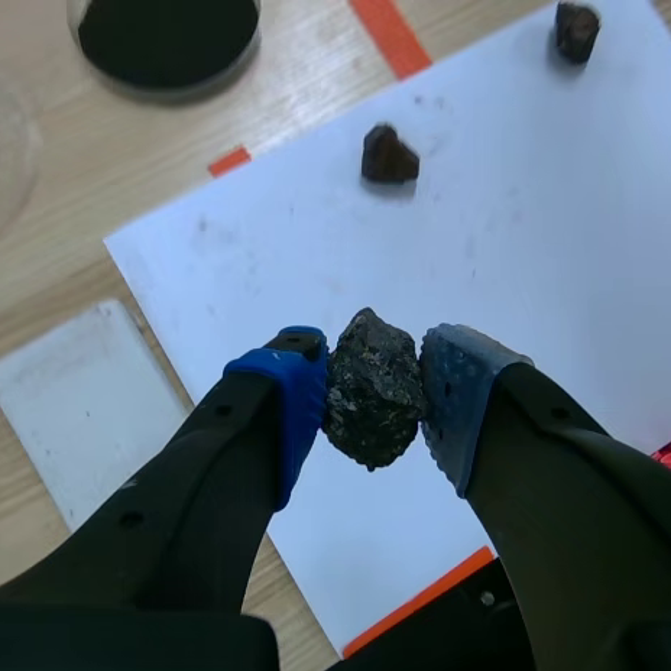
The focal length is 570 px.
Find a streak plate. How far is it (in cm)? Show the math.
Pixel: (91, 409)
Endpoints: (27, 450), (162, 373)
Apparent size = sqrt((162 - 27)^2 + (450 - 373)^2) = 155 px
Actual size ≈ 6.0 cm
Depth = focal length * actual size / apparent size = 570 * 6.0 / 155 = 22.1 cm
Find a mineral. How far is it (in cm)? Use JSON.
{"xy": [372, 379], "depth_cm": 12.8}
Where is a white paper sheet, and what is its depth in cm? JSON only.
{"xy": [553, 246], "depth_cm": 26.2}
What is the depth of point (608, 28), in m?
0.281
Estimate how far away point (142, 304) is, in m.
0.245
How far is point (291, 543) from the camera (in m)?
0.235
